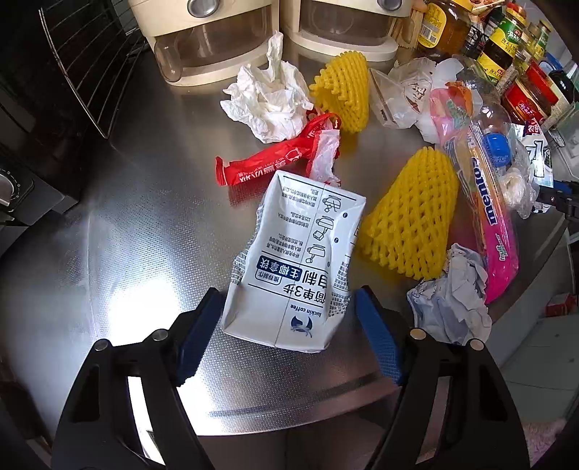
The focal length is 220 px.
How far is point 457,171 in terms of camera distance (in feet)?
0.365

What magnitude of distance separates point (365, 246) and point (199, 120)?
16.5cm

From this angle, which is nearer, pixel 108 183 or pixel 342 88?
pixel 342 88

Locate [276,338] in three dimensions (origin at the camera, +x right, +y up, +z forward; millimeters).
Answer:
(-6, -48, 94)

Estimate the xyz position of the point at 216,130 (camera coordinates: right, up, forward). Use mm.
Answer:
(-59, 83, 159)

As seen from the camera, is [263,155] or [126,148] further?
[126,148]

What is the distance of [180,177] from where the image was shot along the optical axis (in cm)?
14.6

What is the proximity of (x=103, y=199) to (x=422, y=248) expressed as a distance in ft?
0.787

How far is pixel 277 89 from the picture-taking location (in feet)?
0.393

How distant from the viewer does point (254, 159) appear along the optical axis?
0.129 meters

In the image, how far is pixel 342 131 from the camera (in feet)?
0.495

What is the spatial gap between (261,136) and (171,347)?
0.432ft

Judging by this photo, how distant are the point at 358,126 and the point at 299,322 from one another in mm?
134

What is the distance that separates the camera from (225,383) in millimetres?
106

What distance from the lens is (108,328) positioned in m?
0.112

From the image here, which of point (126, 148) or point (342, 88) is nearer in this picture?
point (342, 88)

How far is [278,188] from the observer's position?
10.8cm

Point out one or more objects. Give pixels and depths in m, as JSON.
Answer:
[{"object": "white coffee pouch", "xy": [290, 268], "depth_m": 0.103}, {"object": "worktop", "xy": [127, 235], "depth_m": 0.133}]
